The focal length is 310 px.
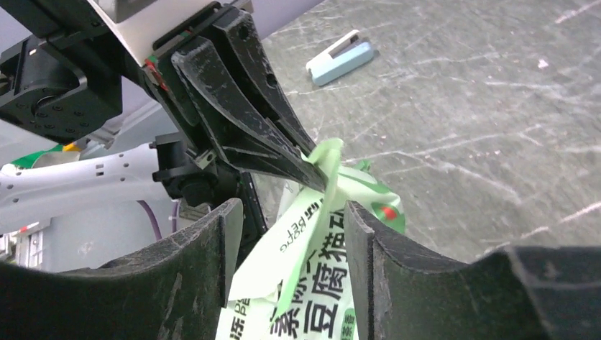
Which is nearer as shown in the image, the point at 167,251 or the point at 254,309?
the point at 167,251

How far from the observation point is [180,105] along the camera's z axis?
186 millimetres

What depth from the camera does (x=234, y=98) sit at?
18.5cm

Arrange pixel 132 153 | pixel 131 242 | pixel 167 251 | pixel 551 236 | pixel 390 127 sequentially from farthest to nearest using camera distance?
pixel 131 242 → pixel 390 127 → pixel 132 153 → pixel 551 236 → pixel 167 251

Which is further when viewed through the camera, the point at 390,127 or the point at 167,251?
the point at 390,127

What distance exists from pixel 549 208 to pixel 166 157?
1.509ft

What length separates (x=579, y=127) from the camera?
361mm

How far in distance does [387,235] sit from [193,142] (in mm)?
169

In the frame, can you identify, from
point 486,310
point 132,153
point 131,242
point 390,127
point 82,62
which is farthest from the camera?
point 131,242

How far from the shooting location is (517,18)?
0.43 meters

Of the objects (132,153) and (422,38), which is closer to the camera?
(132,153)

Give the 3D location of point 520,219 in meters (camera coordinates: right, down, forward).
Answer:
(0.255, 0.057, 0.354)

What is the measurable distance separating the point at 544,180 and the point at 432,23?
28.3 centimetres

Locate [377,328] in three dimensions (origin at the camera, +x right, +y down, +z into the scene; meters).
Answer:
(0.021, 0.043, 0.084)

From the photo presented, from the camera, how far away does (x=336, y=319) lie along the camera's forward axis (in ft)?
0.83

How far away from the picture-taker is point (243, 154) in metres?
0.24

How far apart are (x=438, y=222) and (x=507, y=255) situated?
387 mm

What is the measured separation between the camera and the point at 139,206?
0.59 m

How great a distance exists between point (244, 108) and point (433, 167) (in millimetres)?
308

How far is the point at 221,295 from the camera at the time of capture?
117 millimetres

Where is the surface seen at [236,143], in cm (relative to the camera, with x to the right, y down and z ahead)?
(-4.5, -1.9, 22.3)

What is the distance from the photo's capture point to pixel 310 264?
0.25 metres

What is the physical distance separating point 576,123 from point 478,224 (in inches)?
6.57
